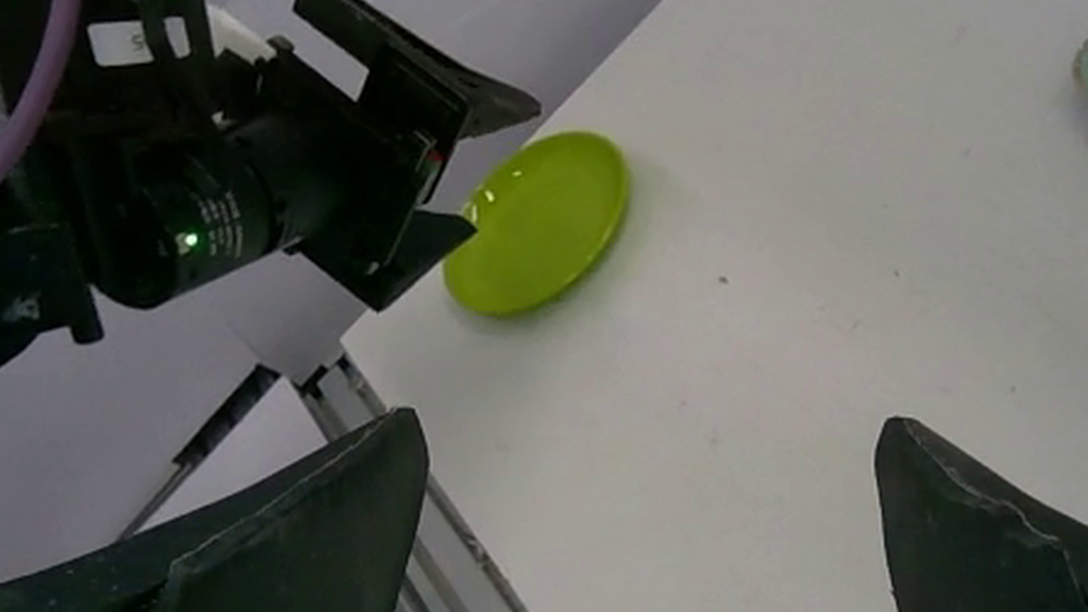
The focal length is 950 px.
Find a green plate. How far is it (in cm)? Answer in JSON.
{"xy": [550, 210], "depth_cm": 66.6}
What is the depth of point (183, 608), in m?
0.079
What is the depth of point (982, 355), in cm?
45.6
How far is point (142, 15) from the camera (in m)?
0.317
